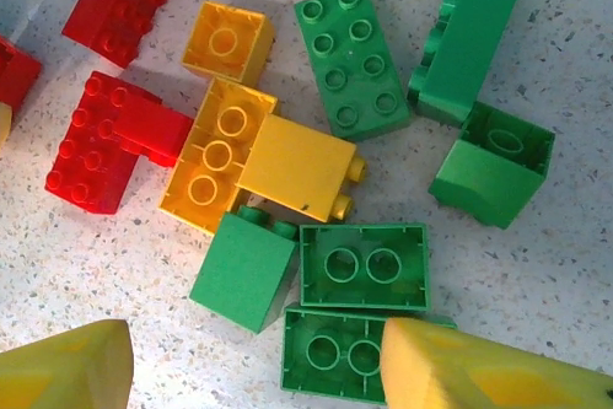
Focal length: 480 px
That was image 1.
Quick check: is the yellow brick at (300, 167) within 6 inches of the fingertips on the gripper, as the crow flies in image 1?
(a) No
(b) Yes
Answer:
b
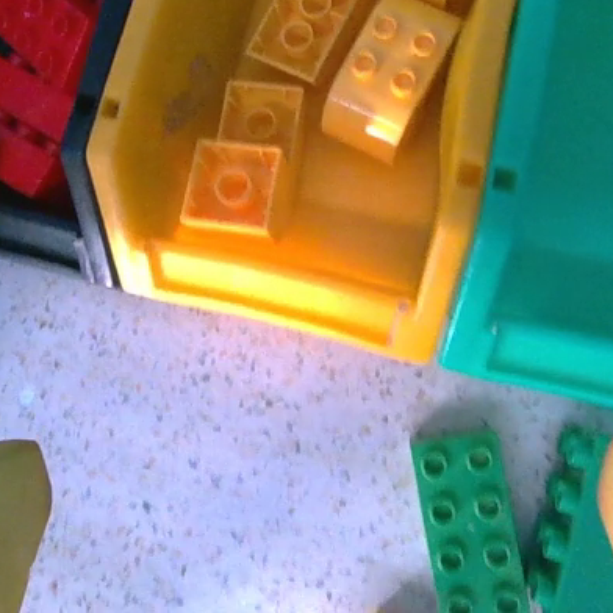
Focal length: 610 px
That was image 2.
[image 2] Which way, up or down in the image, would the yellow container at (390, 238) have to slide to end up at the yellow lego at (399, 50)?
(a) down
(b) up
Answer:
b
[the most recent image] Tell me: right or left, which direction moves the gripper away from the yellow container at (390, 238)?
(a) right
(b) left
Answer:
b
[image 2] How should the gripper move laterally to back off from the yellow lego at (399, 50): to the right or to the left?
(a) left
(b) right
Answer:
a
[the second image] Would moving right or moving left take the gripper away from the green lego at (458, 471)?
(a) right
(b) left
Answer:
b
